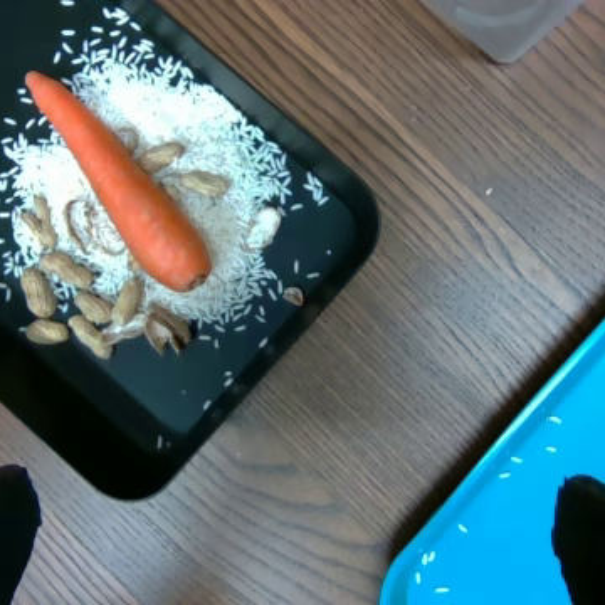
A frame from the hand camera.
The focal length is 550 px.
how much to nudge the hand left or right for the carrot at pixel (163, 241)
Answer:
5.8 cm to the left, more or less.
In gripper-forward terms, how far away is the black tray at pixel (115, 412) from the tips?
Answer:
16.1 cm in the pointing direction.
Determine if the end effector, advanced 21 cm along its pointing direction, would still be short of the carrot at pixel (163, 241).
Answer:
No.
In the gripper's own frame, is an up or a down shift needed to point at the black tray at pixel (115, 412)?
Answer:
Go down.
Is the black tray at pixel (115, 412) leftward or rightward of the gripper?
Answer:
Left, no doubt.
